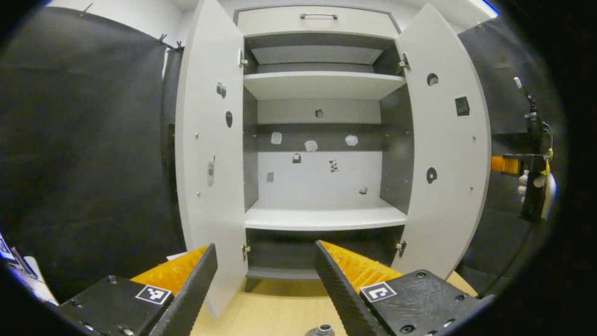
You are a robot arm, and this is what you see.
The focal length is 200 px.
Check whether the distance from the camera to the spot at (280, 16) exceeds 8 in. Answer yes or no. yes
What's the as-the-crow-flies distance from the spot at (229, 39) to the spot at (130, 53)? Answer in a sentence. The estimated distance from the spot at (130, 53) to the spot at (229, 39) is 30.1 in.
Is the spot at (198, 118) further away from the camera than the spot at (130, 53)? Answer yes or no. no
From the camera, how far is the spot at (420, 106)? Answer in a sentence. From the lens, the spot at (420, 106) is about 15.7 in away.
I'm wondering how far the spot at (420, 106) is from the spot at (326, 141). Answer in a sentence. The Euclidean distance from the spot at (326, 141) to the spot at (420, 106) measures 15.1 in.
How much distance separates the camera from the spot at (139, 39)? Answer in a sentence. The range from the camera to the spot at (139, 39) is 21.3 in.
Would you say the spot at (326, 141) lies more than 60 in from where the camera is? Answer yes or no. no
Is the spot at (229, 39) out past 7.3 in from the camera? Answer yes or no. yes
